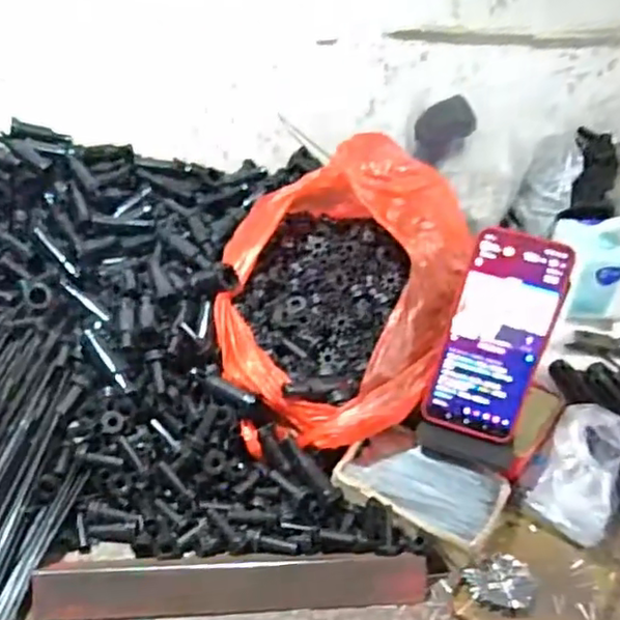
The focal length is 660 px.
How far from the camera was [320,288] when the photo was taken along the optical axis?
63.4 cm

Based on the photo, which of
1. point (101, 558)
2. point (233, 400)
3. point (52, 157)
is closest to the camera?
point (101, 558)

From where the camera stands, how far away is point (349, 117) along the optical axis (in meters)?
0.833

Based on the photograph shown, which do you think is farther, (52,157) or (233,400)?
(52,157)

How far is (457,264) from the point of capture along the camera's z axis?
0.591 meters

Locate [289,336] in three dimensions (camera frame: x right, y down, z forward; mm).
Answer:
(-19, 27, 599)

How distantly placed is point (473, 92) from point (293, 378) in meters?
0.460

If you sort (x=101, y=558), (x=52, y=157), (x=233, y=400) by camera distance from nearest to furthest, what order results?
(x=101, y=558)
(x=233, y=400)
(x=52, y=157)

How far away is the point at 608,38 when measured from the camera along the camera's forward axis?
0.827 metres

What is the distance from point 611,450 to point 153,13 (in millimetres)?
648

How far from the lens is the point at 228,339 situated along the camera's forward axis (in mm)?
570

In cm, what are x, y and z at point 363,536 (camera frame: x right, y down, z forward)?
(4.1, 17.8, 50.1)

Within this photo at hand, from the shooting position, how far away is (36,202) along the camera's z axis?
75.5cm

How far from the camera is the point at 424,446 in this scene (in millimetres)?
566

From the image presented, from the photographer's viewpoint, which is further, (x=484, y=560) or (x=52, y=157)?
(x=52, y=157)

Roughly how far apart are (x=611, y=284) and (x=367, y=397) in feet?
1.139

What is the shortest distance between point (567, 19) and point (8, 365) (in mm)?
706

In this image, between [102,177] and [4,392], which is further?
[102,177]

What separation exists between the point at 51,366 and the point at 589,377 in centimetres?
51.8

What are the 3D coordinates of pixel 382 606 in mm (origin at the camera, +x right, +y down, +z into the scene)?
(54, 226, 482)

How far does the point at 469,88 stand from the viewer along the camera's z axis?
0.835m

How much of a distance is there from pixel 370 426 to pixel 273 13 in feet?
1.597

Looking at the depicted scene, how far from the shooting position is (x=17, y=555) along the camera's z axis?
460mm
